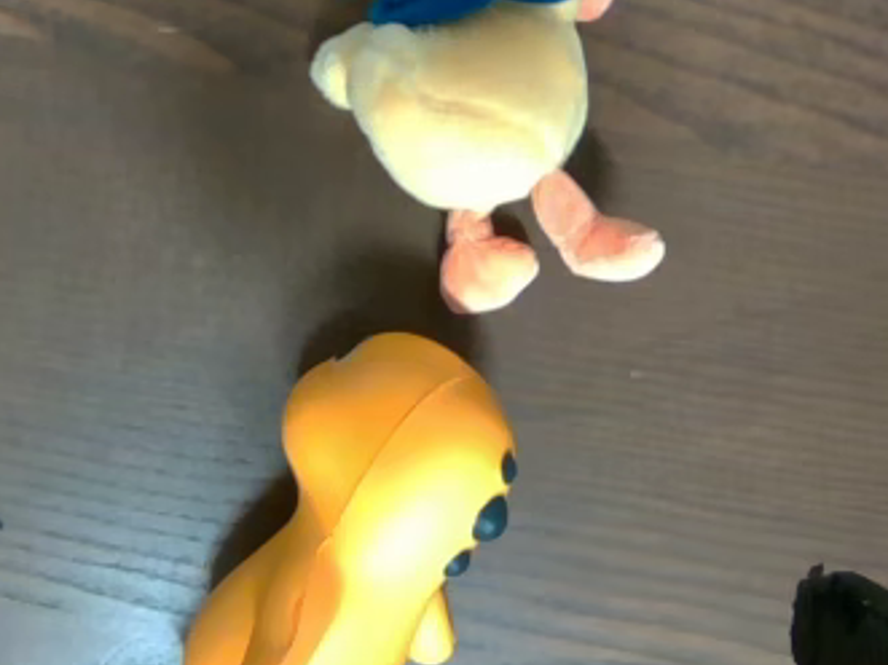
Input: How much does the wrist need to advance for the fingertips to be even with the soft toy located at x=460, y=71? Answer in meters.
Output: Depth-wise, along the approach, the soft toy located at x=460, y=71 lies in front of the fingers by 0.165m.
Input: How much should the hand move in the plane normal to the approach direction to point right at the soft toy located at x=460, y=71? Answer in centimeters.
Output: To center the soft toy located at x=460, y=71 on the tool axis, the gripper moves 2.2cm to the right and 2.7cm up.
